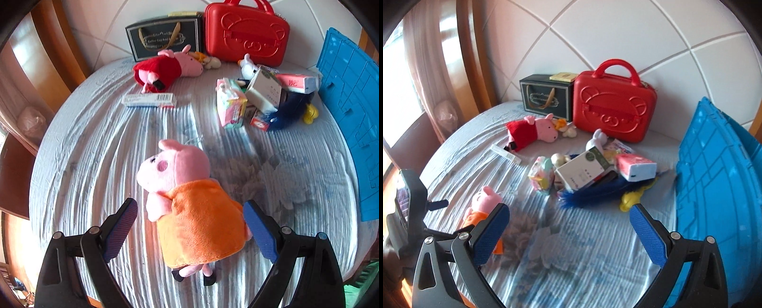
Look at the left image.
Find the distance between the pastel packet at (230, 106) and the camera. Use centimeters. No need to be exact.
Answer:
Approximately 24 centimeters.
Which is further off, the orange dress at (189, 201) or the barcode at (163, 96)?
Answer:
The barcode is further.
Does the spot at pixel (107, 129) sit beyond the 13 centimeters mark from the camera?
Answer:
yes
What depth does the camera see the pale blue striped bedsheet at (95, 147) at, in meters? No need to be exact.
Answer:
0.30 meters or so.
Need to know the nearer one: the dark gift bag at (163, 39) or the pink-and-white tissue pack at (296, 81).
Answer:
The pink-and-white tissue pack is closer to the camera.
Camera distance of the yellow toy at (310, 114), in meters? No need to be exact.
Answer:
0.27 meters from the camera.
